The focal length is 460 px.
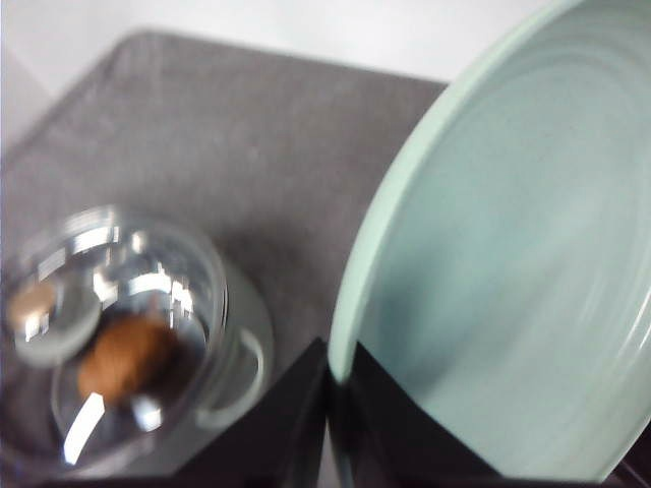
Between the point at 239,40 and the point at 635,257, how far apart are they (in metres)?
0.748

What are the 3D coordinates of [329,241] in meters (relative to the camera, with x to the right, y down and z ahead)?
(-0.006, -0.001, 0.539)

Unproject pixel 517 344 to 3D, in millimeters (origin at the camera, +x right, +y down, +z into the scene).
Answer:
(74, 41, 187)

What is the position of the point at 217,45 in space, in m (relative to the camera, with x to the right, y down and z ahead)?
(-0.203, -0.342, 0.801)

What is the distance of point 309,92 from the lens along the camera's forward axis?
68.5 cm

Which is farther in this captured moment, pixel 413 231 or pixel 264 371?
pixel 264 371

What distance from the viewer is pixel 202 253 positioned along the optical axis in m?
0.396

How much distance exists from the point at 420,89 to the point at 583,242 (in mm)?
500

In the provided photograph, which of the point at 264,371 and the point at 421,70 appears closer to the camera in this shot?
the point at 264,371

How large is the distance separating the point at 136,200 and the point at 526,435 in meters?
0.588

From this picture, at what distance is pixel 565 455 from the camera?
194 mm

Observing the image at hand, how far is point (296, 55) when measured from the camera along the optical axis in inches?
29.10

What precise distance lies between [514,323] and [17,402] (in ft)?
1.418

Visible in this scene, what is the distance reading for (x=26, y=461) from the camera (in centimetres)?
34.6

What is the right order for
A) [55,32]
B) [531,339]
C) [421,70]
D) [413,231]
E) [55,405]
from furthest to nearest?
1. [55,32]
2. [421,70]
3. [55,405]
4. [531,339]
5. [413,231]

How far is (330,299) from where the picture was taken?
49.9cm

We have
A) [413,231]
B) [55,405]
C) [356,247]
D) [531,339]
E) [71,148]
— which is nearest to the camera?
[356,247]

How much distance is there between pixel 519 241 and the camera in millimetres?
169

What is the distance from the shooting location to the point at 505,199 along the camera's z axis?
6.05 inches

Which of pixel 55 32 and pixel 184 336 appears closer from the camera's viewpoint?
pixel 184 336

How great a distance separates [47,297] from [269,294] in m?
0.229

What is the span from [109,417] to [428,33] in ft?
1.885

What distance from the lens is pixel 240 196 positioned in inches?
23.76
